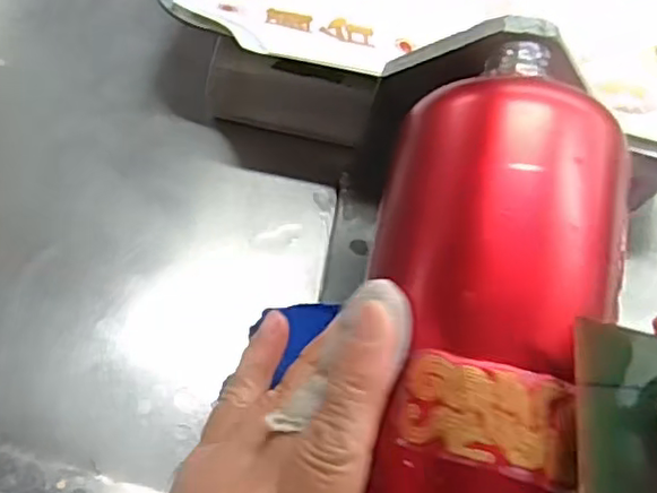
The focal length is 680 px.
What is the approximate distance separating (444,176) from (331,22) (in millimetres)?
157

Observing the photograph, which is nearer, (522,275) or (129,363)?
(522,275)

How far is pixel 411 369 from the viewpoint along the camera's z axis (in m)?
0.23

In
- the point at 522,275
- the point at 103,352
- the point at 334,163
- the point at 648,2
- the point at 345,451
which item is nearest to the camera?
the point at 345,451

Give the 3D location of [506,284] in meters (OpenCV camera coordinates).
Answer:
(0.058, 0.013, 0.255)

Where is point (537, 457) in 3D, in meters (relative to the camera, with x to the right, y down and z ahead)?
(0.060, 0.063, 0.226)

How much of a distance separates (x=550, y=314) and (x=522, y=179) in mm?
51

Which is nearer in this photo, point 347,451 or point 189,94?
point 347,451

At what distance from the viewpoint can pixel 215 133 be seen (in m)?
0.41

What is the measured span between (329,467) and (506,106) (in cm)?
15.0

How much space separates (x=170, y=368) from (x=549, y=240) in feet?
0.59

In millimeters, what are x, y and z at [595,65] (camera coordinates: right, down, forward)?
(142, -102, 415)

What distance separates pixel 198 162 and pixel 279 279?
8.8cm

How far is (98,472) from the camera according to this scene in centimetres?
30.3

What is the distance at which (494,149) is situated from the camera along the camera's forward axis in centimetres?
27.1

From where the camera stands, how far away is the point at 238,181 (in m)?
0.39

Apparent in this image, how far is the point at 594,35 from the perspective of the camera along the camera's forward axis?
0.42m

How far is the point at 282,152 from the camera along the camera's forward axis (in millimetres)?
404

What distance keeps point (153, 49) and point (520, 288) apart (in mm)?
279

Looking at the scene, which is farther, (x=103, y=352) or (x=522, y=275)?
(x=103, y=352)

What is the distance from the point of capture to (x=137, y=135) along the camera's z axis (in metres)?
0.39

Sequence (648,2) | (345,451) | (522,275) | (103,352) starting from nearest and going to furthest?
(345,451), (522,275), (103,352), (648,2)

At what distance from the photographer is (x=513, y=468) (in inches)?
8.85
